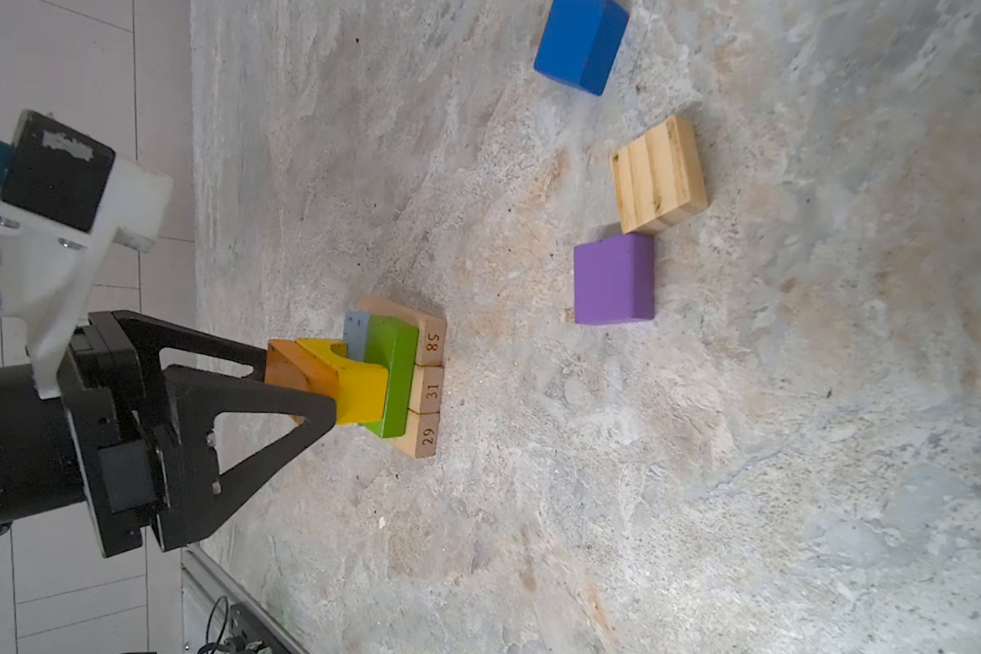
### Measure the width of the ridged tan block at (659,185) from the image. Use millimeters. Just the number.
32

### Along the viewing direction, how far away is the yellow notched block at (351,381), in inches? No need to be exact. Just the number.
11

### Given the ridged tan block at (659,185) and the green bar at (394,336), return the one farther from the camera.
green bar

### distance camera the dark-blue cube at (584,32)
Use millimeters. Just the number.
217

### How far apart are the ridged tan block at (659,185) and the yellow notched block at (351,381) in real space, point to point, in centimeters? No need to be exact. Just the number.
18

